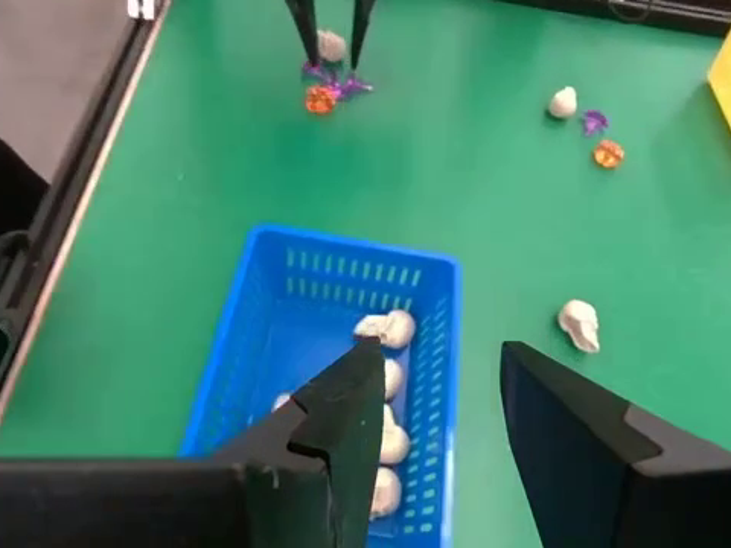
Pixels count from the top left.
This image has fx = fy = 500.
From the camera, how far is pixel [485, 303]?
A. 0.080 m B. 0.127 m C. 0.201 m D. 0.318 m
D

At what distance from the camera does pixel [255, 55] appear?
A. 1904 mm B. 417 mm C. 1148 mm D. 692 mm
B

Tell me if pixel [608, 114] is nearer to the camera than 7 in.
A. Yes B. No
B

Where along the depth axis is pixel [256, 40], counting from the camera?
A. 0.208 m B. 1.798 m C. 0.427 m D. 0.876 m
C

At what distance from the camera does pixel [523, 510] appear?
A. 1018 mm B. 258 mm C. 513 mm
B

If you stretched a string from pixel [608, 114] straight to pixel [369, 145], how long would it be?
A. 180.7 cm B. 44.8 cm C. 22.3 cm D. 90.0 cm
C

